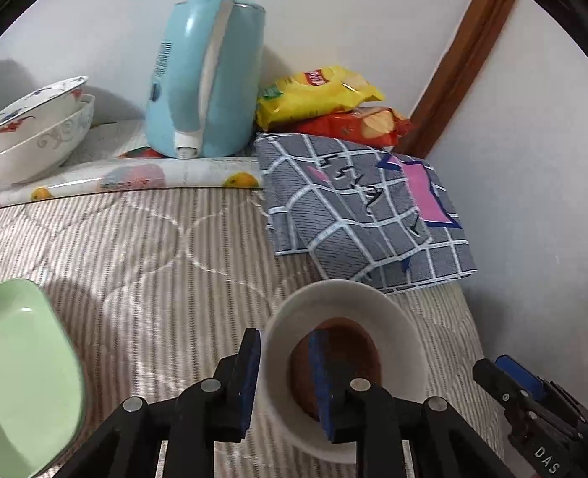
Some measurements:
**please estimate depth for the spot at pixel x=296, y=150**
Approximately 10 in

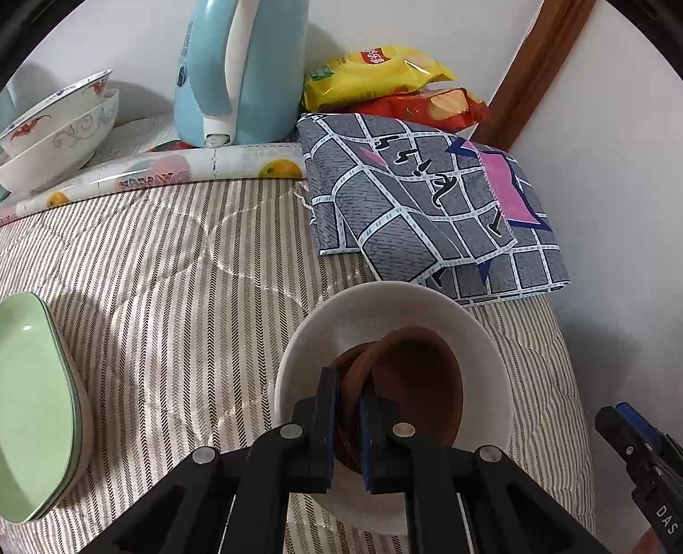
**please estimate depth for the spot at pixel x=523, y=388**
Approximately 8 in

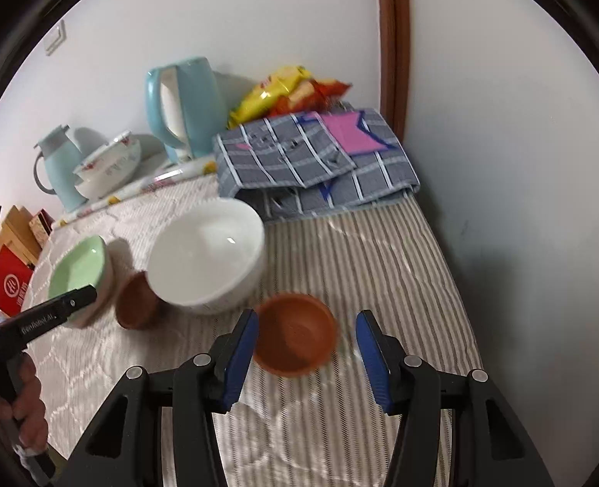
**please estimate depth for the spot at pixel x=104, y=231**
Approximately 13 in

